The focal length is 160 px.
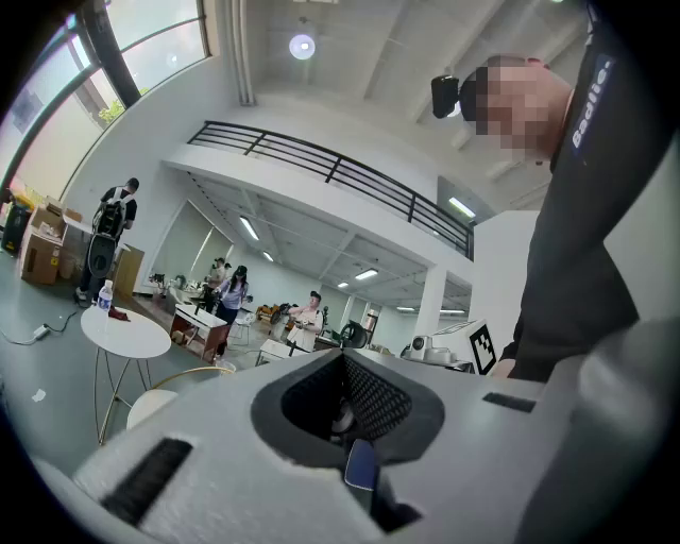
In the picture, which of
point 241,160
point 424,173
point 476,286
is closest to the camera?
point 241,160

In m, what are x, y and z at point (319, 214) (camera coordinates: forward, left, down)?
(2.096, 0.290, -0.775)

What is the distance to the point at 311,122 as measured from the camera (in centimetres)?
241.1

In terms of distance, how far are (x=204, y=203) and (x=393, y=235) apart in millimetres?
4722

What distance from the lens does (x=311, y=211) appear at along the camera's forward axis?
2.11 m

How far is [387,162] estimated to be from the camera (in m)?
2.61

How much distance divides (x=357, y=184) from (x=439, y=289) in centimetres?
208.8

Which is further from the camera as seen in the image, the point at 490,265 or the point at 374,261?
the point at 374,261

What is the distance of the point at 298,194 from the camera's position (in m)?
1.94

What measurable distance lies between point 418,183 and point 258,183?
2.82 metres

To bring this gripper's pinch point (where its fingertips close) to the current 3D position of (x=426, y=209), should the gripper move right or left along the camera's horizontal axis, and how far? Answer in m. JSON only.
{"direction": "right", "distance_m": 1.529}

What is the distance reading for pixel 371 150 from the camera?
8.442 ft

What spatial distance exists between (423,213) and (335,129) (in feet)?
7.62

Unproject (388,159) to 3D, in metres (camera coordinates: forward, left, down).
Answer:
(2.631, -0.909, -2.124)

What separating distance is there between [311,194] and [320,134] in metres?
1.57

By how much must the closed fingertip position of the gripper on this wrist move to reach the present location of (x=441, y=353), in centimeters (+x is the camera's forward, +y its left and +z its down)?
(6.7, -12.4, 5.5)

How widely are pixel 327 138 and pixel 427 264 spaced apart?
280.0 cm

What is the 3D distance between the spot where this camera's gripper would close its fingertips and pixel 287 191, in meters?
2.23

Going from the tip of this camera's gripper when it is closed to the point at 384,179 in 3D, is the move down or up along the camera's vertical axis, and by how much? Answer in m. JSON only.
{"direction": "up", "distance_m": 1.655}

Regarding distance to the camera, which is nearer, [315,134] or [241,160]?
[241,160]

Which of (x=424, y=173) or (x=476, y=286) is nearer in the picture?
(x=476, y=286)

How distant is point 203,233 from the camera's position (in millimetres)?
3893

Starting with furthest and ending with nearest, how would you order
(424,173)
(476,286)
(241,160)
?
(424,173) → (476,286) → (241,160)

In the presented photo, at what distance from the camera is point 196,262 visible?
157.43 inches

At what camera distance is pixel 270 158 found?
2.20 m

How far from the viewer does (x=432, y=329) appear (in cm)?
205.4

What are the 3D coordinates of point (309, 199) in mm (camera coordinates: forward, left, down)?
(1967, 403, -939)
